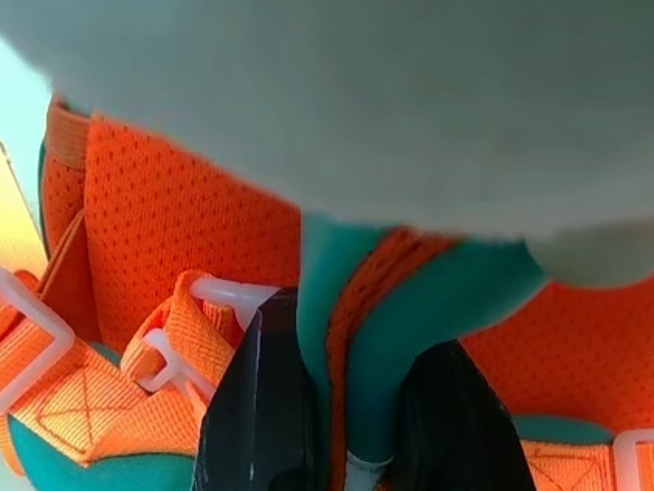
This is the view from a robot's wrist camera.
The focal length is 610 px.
[request] What's the camera's distance to pixel (487, 412), in centimeters? Roughly is fine.
[reply] 9
[request] Can you tell me whether pixel (358, 381) or pixel (650, 465) is closer to the camera?
[reply] pixel (358, 381)
[request] How far does pixel (358, 381) sit from pixel (487, 412), in centimeters? Roughly is fine.
[reply] 2
[request] For this image, determine the depth of pixel (318, 307). Report lengths in centimeters. Roughly is fine.
[reply] 9
[request] What's the camera's distance to pixel (196, 288), in centimeters? Roughly is fine.
[reply] 13
[request] Determine the distance from pixel (391, 422) to pixel (196, 288). Report lengths in centimeters. Roughly is fine.
[reply] 5
[request] Along the viewing direction, how far away is pixel (391, 422), in centimeters? Roughly is fine.
[reply] 10
[request] What's the range from the camera to pixel (160, 274), in centimeters? Roughly is fine.
[reply] 14
